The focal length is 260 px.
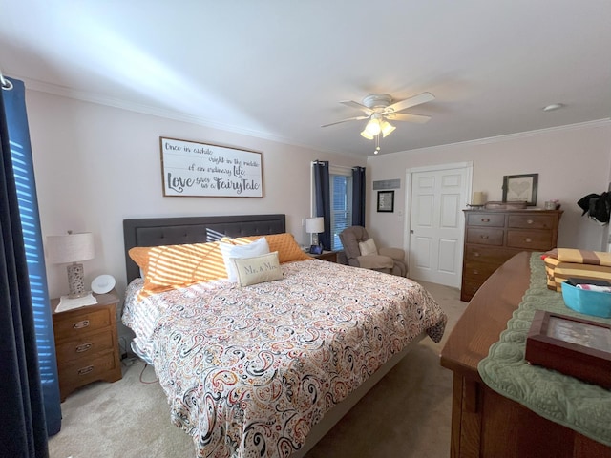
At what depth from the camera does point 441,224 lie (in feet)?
14.3

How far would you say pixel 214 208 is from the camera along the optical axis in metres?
3.06

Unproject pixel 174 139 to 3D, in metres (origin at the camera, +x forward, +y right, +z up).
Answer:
(2.69, -1.36, 0.93)

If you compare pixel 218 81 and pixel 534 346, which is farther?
pixel 218 81

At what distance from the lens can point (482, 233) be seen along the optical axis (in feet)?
11.5

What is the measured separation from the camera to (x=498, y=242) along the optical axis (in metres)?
3.37

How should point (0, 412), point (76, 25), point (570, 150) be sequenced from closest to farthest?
point (0, 412) → point (76, 25) → point (570, 150)

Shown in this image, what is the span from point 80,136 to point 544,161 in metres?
5.15

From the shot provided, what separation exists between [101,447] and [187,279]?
1.17m

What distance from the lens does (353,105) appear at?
2061 mm

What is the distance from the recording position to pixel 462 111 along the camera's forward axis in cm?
265

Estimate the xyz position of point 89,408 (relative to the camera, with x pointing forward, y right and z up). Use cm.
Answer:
(183, -153, -127)

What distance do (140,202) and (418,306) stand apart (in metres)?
2.72

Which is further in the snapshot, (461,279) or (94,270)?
(461,279)

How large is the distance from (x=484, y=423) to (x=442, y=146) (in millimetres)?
4339

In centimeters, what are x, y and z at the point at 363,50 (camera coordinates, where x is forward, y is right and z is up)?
(162, 36, 112)

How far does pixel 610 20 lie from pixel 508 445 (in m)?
2.07

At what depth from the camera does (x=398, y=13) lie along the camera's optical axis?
1.32 m

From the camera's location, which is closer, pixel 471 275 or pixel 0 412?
pixel 0 412

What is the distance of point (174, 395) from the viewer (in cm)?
127

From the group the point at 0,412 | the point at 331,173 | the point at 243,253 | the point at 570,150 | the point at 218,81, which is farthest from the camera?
the point at 331,173

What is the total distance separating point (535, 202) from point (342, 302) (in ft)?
11.1

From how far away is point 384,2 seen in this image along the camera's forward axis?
1.24 m
